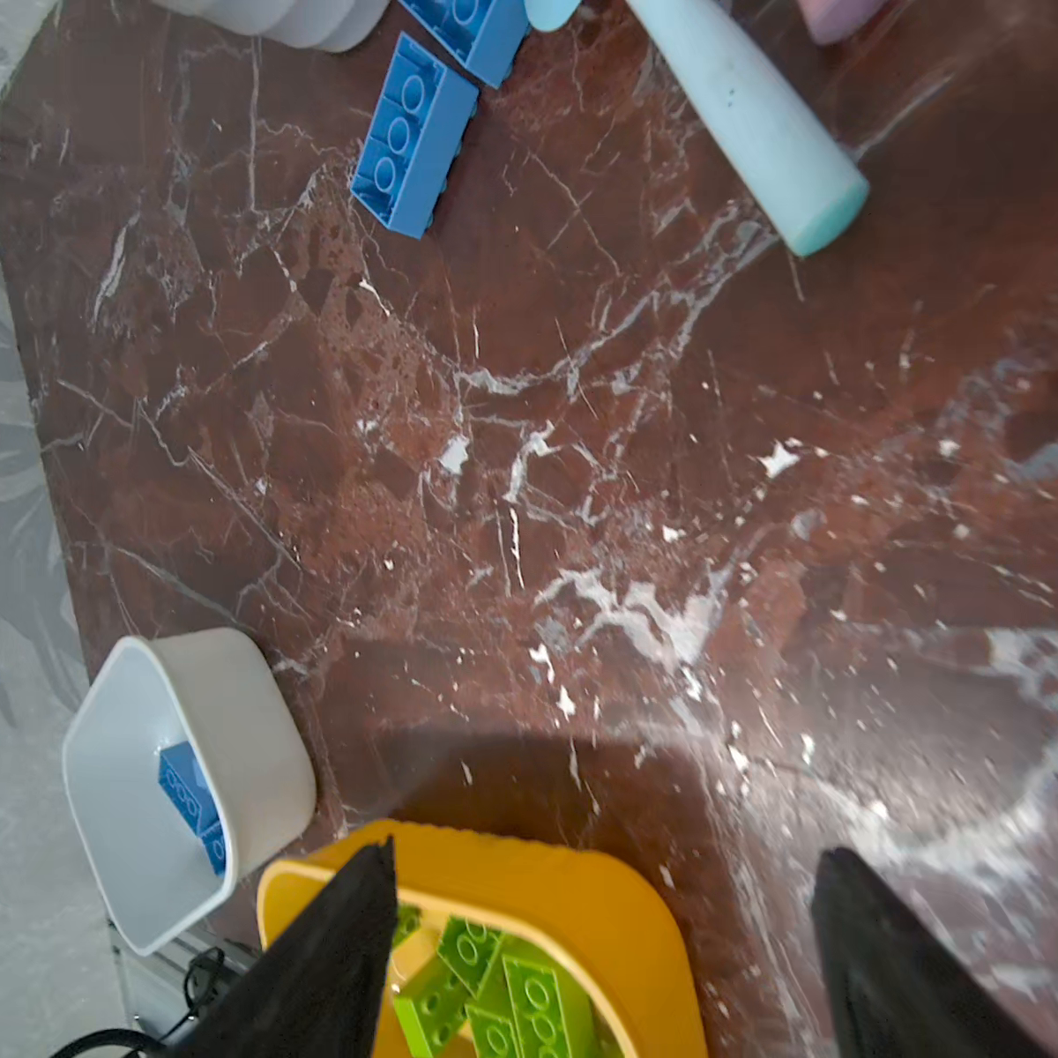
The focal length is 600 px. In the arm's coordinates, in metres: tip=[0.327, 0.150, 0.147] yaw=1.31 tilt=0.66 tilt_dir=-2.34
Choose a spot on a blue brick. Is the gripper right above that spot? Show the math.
Blue brick: pixel (427, 104)
Where the gripper would land: (815, 624)
Error right in the image ≈ -0.158 m
Error up in the image ≈ 0.189 m
Image right, in the arm's axes = (cos(yaw), sin(yaw)) = (cos(1.31), sin(1.31)) = (0.258, 0.966)
Image up, in the arm's axes = (-sin(yaw), cos(yaw)) = (-0.966, 0.258)
Move = error right · image right + error up · image up = -0.158 · (0.258, 0.966) + 0.189 · (-0.966, 0.258) = (-0.223, -0.104) m
Goal = tip + move = (0.327, 0.150) + (-0.223, -0.104) = (0.104, 0.046) m
Distance to move = √((-0.223)² + (-0.104)²) = 0.246 m
Lined up (within 0.02 m)? 0.246 ≥ 0.02, so no
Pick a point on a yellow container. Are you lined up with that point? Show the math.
Yellow container: pixel (574, 901)
Where the gripper would land: (815, 624)
Error right in the image ≈ -0.075 m
Error up in the image ≈ -0.107 m
Image right, in the arm's axes = (cos(yaw), sin(yaw)) = (cos(1.31), sin(1.31)) = (0.258, 0.966)
Image up, in the arm's axes = (-sin(yaw), cos(yaw)) = (-0.966, 0.258)
Move = error right · image right + error up · image up = -0.075 · (0.258, 0.966) + (-0.107) · (-0.966, 0.258) = (0.084, -0.100) m
Goal = tip + move = (0.327, 0.150) + (0.084, -0.100) = (0.411, 0.050) m
Distance to move = √(0.084² + (-0.100)²) = 0.131 m
Lined up (within 0.02 m)? 0.131 ≥ 0.02, so no
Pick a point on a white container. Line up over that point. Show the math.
White container: pixel (186, 689)
Where the gripper would land: (815, 624)
Error right in the image ≈ -0.337 m
Error up in the image ≈ -0.076 m
Image right, in the arm's axes = (cos(yaw), sin(yaw)) = (cos(1.31), sin(1.31)) = (0.258, 0.966)
Image up, in the arm's axes = (-sin(yaw), cos(yaw)) = (-0.966, 0.258)
Move = error right · image right + error up · image up = -0.337 · (0.258, 0.966) + (-0.076) · (-0.966, 0.258) = (-0.014, -0.345) m
Goal = tip + move = (0.327, 0.150) + (-0.014, -0.345) = (0.313, -0.195) m
Distance to move = √((-0.014)² + (-0.345)²) = 0.345 m
Lined up before moving (within 0.02 m)? 0.345 ≥ 0.02, so no
